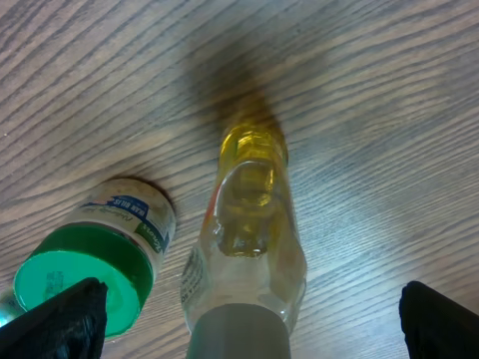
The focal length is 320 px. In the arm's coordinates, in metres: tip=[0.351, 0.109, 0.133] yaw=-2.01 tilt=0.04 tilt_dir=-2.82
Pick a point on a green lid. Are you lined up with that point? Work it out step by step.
Green lid: at (86, 250)
Where the gripper would land: (257, 139)
Gap right in the image ≈ -0.087 m
Gap up in the image ≈ -0.030 m
Image right, in the arm's axes = (cos(yaw), sin(yaw)) = (cos(-2.01), sin(-2.01)) = (-0.425, -0.905)
Image up, in the arm's axes = (-sin(yaw), cos(yaw)) = (0.905, -0.425)
Move = gap right × image right + gap up × image up = -0.087 × (-0.425, -0.905) + (-0.030) × (0.905, -0.425) = (0.010, 0.091) m
Target = tip + move = (0.351, 0.109) + (0.010, 0.091) = (0.361, 0.200) m
Length of the move = √(0.010² + 0.091²) = 0.092 m
Lined up (within 0.02 m)? 0.092 ≥ 0.02, so no
